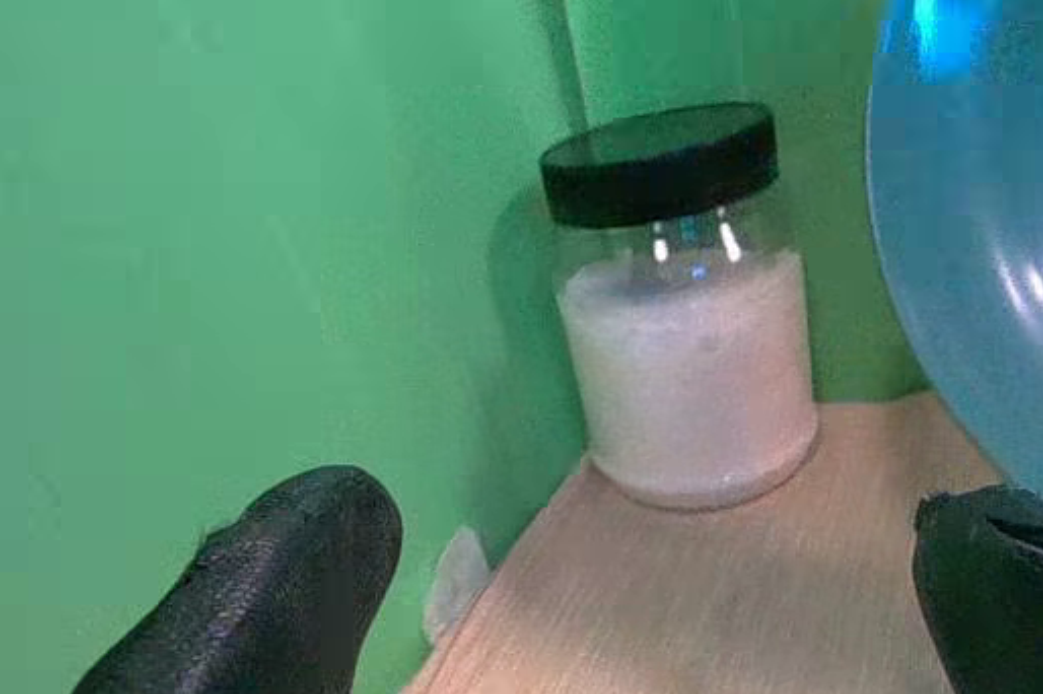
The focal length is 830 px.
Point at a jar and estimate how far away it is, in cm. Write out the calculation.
Pixel: (682, 299)
Opposite edges: (567, 332), (802, 287)
Apparent span = √((802 − 567)² + (332 − 287)²) = 239 px
Physical span ≈ 10.4 cm
Distance = focal length × physical span / apparent span = 830 × 10.4 / 239 = 36.1 cm
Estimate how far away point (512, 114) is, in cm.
37.6
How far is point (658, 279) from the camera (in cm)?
33.1
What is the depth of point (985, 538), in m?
0.085
